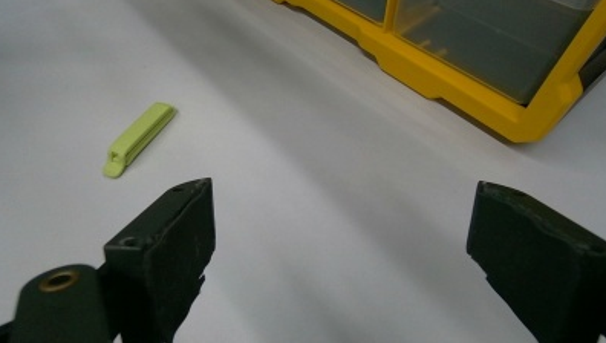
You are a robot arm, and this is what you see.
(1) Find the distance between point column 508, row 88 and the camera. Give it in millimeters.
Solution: 212
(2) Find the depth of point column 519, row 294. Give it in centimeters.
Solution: 7.7
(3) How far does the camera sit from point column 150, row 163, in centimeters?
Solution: 22.7
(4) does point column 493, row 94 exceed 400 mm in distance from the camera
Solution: nope
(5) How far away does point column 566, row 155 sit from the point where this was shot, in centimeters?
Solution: 21.6
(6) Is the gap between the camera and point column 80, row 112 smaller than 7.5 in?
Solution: nope
